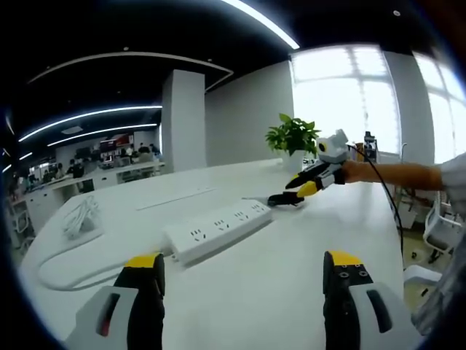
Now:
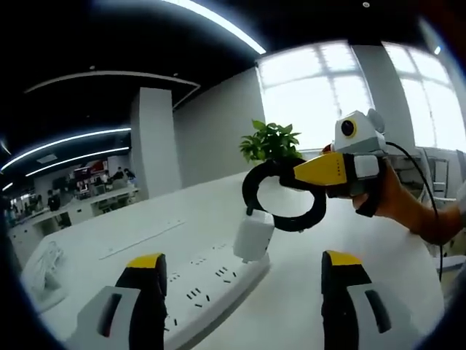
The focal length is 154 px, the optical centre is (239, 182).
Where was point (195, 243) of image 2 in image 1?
[218, 204]
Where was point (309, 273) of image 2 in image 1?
[296, 231]
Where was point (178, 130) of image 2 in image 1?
[209, 111]
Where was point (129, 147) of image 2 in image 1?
[157, 124]
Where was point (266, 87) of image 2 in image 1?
[298, 82]
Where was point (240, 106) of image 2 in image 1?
[271, 97]
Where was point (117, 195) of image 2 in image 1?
[142, 168]
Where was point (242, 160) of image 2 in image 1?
[266, 148]
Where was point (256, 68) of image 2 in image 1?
[289, 62]
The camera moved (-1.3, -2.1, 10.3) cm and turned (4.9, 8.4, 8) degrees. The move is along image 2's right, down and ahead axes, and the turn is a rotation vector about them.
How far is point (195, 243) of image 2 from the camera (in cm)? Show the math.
Match in image 1: (218, 204)
Lens distortion: too large to triangulate
Depth by eye ~ 29.7 cm
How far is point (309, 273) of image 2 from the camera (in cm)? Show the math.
Match in image 1: (296, 231)
Lens distortion: too large to triangulate
Depth by eye ~ 16.3 cm
